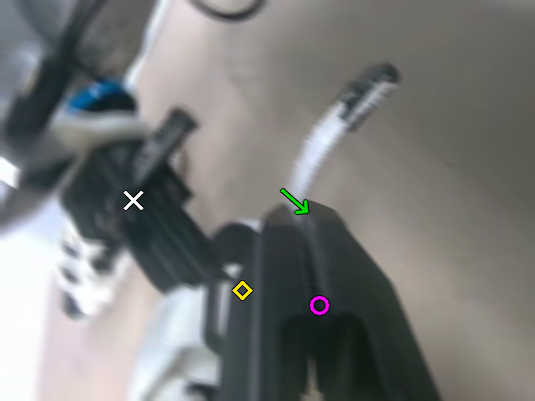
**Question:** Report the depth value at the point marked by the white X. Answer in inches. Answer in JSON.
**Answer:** {"estimate_in": 6.6}

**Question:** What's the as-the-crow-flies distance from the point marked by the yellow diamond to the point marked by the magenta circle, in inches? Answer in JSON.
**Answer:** {"estimate_in": 0.6}

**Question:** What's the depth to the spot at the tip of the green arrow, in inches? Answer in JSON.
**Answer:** {"estimate_in": 3.2}

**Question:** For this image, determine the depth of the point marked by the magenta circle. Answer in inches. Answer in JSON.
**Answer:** {"estimate_in": 2.4}

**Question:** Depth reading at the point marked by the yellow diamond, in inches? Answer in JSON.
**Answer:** {"estimate_in": 2.5}

